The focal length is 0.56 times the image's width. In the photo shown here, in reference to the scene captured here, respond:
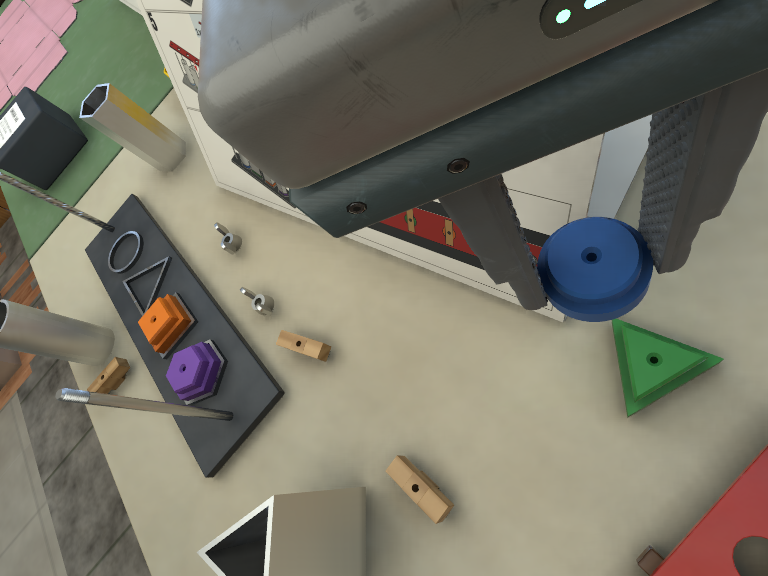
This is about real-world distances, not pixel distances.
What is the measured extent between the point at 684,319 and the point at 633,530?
13.2 centimetres

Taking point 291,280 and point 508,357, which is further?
point 291,280

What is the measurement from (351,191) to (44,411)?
7.663 ft

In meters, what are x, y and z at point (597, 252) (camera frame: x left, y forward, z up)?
(-0.094, 0.195, 0.016)

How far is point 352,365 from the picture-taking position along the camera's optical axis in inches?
14.73

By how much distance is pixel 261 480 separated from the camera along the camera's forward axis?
37.4 cm

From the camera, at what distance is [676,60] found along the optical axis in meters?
0.075

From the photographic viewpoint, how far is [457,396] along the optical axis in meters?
0.328

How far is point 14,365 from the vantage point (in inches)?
80.05

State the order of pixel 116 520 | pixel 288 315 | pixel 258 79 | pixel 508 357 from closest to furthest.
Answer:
pixel 258 79 → pixel 508 357 → pixel 288 315 → pixel 116 520

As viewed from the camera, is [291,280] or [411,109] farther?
[291,280]

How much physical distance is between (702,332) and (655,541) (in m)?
0.127

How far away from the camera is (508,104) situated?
0.078 m

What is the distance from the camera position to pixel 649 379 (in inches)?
10.22

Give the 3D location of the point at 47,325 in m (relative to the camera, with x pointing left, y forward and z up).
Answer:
(0.347, 0.457, -0.039)

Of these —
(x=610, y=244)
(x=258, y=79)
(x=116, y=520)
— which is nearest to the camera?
(x=258, y=79)

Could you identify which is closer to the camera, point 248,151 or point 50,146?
point 248,151

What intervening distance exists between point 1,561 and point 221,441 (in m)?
2.027

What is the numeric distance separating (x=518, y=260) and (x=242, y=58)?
118 millimetres

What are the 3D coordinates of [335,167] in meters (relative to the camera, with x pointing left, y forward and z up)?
(0.009, 0.086, 0.023)

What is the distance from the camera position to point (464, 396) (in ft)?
1.068

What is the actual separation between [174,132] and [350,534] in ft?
1.867

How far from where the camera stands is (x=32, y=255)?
2.221 ft
